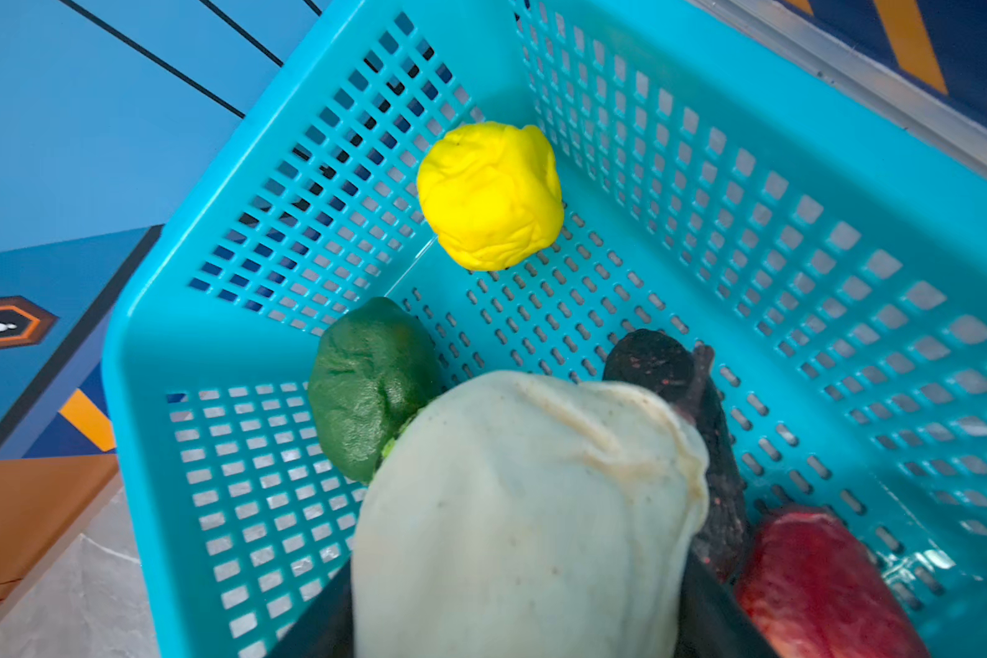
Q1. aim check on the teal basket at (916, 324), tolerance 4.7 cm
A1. Nope.

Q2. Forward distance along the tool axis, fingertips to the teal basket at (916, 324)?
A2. 0.033 m forward.

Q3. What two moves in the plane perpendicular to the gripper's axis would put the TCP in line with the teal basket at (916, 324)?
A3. 0.098 m right; 0.041 m up.

